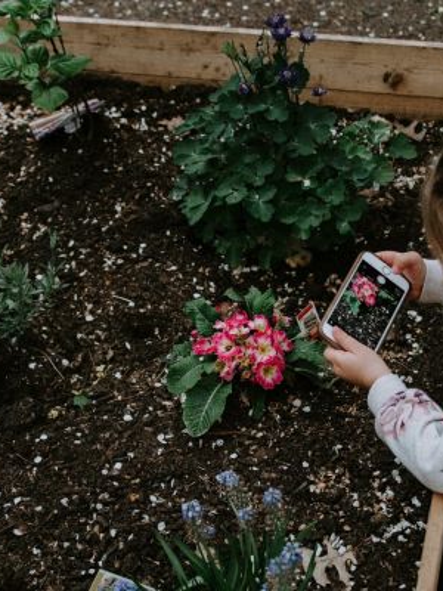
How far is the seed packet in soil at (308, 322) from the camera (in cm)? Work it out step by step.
Endpoints: (308, 303), (313, 338)
Physical size ≈ 9.8 cm
Size in pixels = √((313 − 308)² + (338 − 303)²) = 35 px
Focal length ≈ 880 px
Distance = focal length × physical size / size in pixels = 880 × 9.8 / 35 = 246.4 cm
